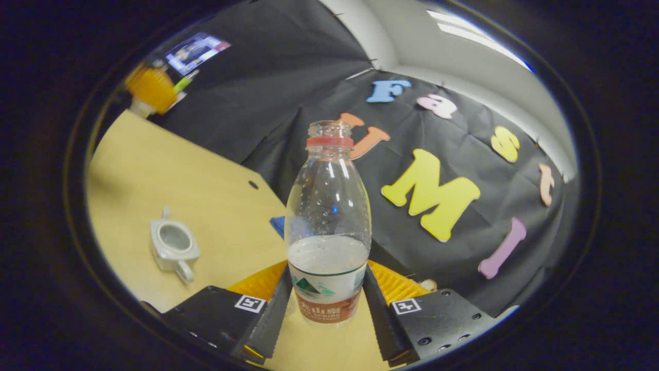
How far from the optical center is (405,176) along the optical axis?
62.9cm

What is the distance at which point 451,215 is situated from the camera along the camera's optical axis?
522 mm

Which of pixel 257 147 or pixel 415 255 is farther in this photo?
pixel 257 147

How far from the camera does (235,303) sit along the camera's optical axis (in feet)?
0.212

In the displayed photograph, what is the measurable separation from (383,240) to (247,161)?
78.6 centimetres

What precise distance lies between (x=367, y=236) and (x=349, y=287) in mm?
46

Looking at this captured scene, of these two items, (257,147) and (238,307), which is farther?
(257,147)

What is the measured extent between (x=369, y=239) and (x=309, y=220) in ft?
0.151

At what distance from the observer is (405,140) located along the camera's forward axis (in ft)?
2.081

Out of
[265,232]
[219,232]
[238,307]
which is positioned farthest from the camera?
[265,232]

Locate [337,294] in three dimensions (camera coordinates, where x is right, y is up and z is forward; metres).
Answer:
(0.008, -0.079, 0.108)

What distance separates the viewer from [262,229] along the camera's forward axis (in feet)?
1.371

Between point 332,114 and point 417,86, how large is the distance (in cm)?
51.6

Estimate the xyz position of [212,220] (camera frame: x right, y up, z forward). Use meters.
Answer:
(-0.239, -0.044, 0.295)

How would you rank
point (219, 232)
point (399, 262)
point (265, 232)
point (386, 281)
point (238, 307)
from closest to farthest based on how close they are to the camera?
point (238, 307), point (386, 281), point (219, 232), point (265, 232), point (399, 262)

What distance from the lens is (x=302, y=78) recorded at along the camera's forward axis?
2.312ft

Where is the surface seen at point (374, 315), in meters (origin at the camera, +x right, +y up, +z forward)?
(0.032, -0.086, 0.085)

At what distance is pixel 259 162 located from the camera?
78.3 cm

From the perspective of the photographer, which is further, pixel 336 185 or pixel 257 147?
pixel 257 147

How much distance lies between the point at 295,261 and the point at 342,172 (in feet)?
0.247

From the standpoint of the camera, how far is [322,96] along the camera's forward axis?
0.733m

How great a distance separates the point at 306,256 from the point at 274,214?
481mm

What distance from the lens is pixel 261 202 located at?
0.565m
